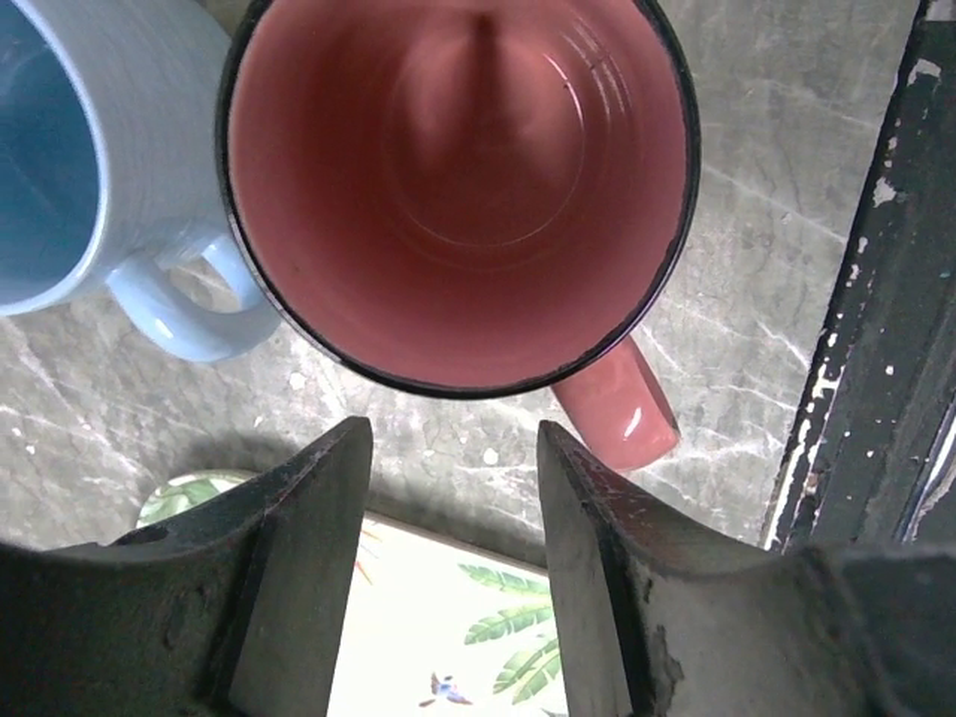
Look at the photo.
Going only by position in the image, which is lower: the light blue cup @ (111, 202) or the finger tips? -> The finger tips.
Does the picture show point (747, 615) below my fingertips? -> Yes.
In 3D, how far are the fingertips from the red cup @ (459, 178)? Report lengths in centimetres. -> 10.2
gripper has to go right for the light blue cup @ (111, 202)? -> No.
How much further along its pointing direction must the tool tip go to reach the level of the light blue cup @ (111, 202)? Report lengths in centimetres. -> 3.9
